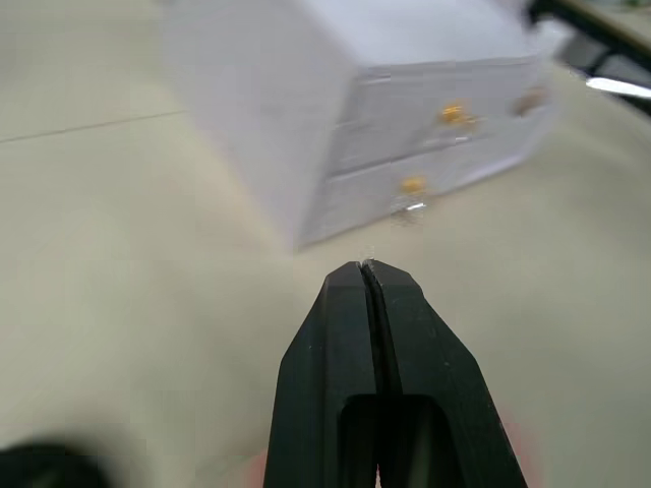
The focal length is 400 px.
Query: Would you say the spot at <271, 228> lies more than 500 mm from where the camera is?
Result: No.
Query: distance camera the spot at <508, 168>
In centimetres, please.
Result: 38.7 cm.
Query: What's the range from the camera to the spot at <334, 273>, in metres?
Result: 0.086 m.
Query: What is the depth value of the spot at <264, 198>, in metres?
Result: 0.250 m.
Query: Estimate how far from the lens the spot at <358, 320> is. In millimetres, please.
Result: 69 mm.
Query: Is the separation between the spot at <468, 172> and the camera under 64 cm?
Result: Yes.
